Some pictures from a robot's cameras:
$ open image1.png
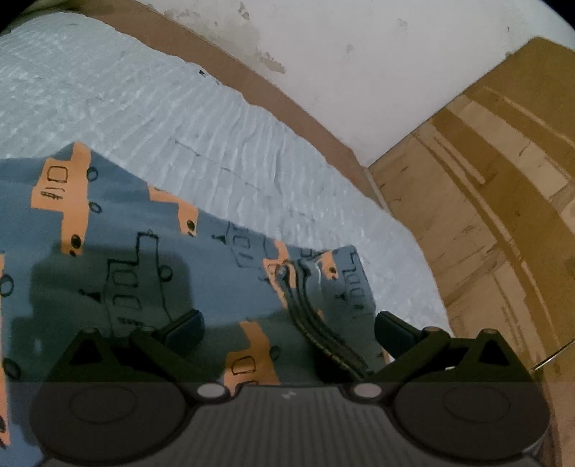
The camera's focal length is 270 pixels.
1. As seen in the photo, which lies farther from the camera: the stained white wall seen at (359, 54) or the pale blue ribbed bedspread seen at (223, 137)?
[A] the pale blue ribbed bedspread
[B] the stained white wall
[B]
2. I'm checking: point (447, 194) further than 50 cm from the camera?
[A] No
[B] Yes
[B]
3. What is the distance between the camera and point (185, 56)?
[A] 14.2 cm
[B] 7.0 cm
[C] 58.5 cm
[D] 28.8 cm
[C]
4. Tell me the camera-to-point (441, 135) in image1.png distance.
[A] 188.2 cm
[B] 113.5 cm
[B]
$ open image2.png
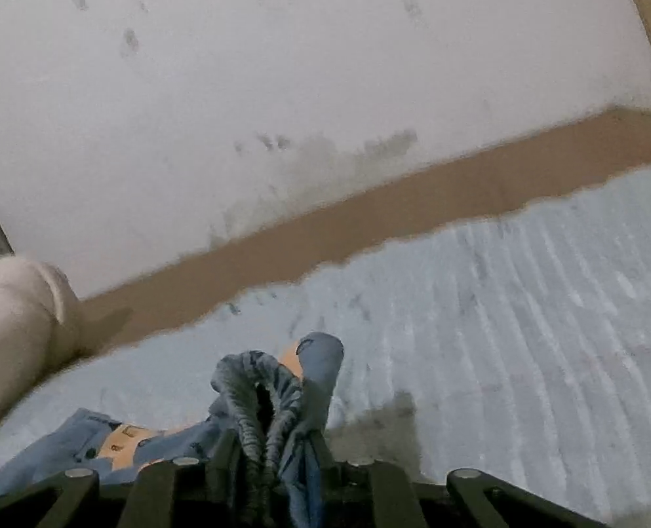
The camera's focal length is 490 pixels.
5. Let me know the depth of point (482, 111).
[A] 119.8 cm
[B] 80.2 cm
[A]
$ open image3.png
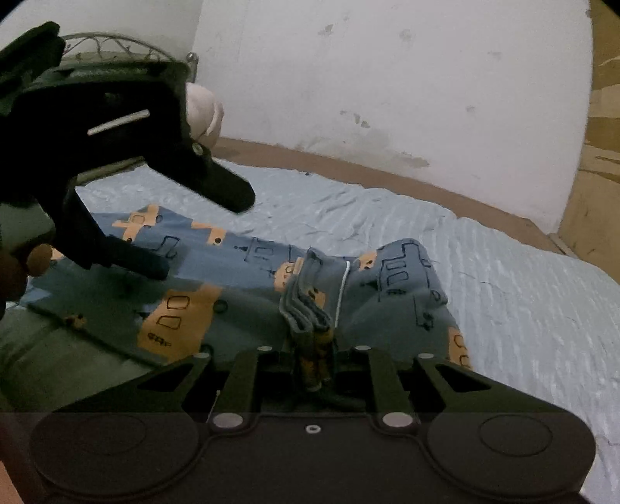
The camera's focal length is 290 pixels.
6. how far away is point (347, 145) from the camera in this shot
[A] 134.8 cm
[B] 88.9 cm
[A]
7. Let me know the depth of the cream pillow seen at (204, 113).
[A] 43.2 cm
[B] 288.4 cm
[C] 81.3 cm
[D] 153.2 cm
[C]
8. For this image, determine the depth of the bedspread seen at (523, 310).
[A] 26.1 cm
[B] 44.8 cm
[A]
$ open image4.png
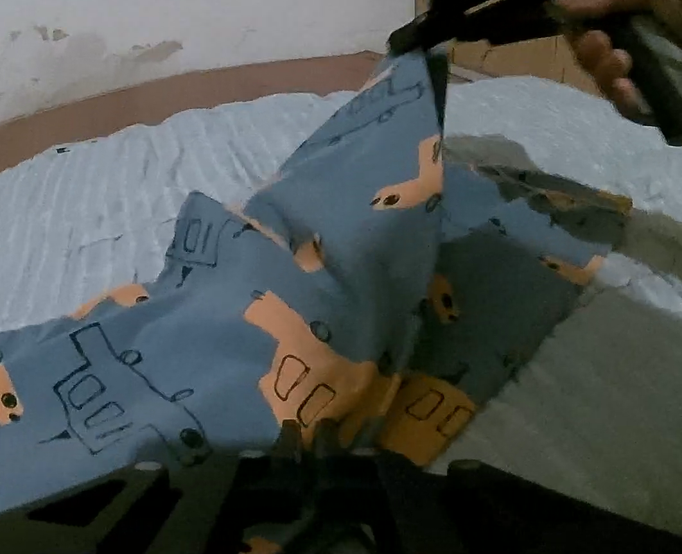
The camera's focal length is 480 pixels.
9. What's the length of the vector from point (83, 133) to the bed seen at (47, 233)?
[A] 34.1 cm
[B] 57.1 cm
[B]
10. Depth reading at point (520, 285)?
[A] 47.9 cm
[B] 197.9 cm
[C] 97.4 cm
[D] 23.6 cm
[D]
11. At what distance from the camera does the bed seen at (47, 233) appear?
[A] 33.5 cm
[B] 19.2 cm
[A]
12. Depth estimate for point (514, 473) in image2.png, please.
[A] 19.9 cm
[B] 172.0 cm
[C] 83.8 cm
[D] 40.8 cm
[A]
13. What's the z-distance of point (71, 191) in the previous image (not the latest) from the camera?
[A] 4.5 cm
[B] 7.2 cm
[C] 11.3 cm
[C]
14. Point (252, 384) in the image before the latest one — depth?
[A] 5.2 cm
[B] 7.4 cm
[B]
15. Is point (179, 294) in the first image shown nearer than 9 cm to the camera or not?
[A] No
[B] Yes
[A]
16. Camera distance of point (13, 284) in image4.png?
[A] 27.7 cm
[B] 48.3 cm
[A]
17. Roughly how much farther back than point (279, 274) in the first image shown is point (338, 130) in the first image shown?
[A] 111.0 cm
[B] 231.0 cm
[A]
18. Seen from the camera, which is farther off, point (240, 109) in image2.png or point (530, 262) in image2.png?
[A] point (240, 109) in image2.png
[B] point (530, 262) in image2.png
[A]
